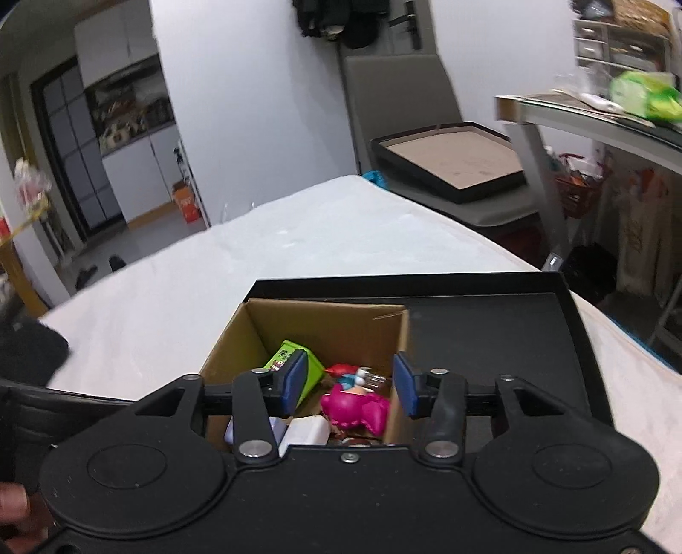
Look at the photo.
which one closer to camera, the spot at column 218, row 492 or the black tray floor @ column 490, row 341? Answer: The spot at column 218, row 492.
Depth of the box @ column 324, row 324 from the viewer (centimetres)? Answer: ~27.7 cm.
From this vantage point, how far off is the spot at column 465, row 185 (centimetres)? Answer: ~66.4 cm.
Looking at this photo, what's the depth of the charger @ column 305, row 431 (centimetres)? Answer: ~24.1 cm.
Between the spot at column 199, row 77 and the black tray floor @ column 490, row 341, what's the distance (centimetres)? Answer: ~161.0 cm.
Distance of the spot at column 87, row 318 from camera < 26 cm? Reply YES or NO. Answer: NO.
